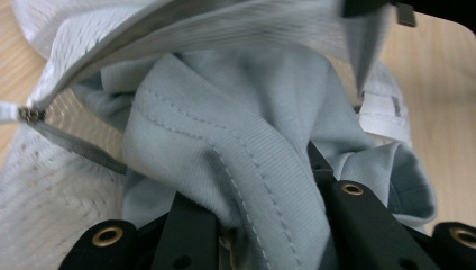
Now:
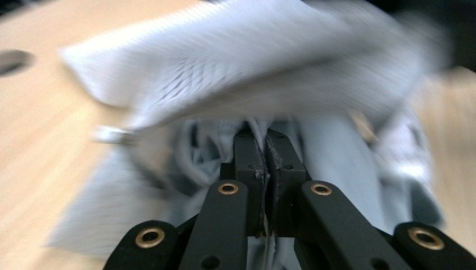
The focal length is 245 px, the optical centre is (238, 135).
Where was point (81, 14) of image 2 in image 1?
out of view
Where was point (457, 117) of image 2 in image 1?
[441, 66]
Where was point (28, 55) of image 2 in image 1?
out of view
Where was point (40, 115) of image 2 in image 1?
out of view
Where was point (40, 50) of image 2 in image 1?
out of view
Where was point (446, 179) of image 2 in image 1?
[428, 126]
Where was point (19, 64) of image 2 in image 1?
out of view
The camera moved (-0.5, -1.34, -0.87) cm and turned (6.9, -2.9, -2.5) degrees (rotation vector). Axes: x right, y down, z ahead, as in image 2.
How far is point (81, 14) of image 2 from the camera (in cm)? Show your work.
Match in image 1: out of view, so can't triangulate
Depth by eye ~ 33.5 cm
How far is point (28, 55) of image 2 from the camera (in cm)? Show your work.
Match in image 1: out of view, so can't triangulate
Depth by eye ~ 27.4 cm
